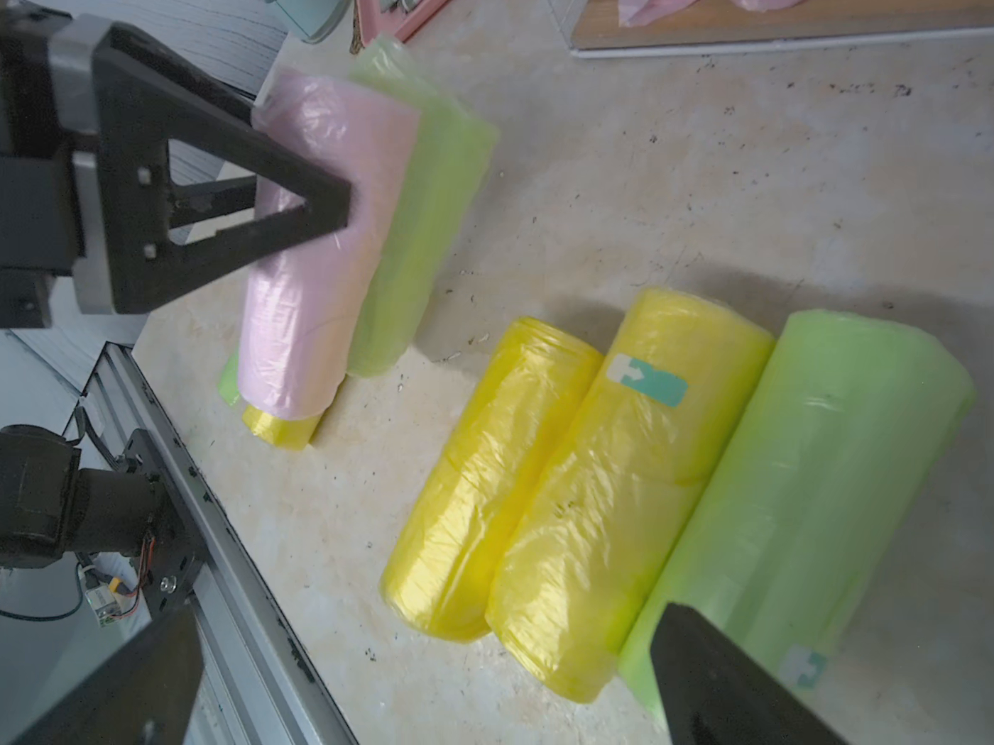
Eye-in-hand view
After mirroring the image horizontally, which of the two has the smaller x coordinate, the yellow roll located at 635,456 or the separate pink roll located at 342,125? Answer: the yellow roll
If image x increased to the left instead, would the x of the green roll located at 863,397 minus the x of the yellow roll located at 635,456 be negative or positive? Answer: negative
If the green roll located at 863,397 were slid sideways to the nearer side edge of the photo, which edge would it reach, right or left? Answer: right
